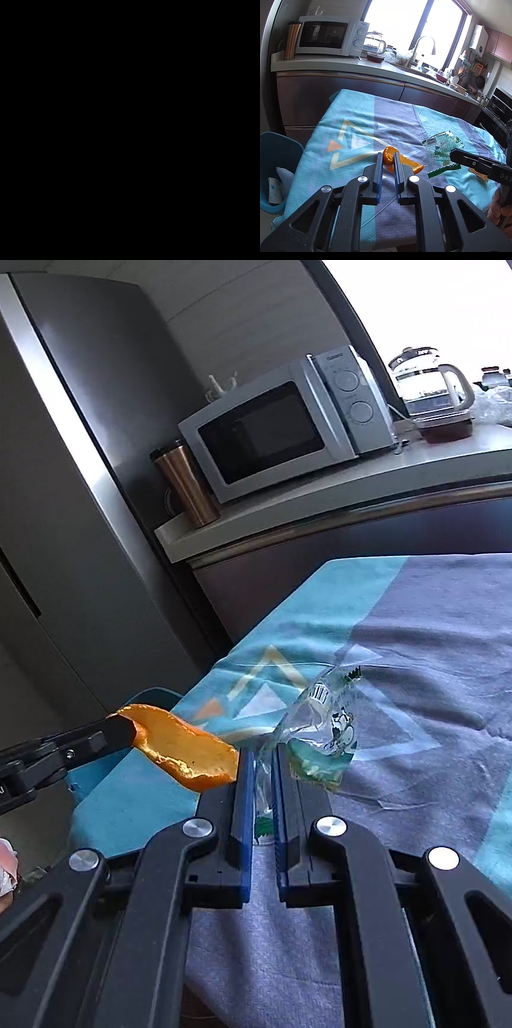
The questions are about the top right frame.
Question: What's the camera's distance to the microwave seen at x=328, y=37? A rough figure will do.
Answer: Approx. 48 centimetres

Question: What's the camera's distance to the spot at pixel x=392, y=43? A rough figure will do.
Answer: Approx. 107 centimetres

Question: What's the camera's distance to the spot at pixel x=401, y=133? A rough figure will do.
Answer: Approx. 31 centimetres

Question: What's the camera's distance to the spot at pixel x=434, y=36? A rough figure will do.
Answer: Approx. 116 centimetres

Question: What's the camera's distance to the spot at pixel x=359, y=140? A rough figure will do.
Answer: Approx. 25 centimetres

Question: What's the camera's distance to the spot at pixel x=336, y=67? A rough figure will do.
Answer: Approx. 47 centimetres

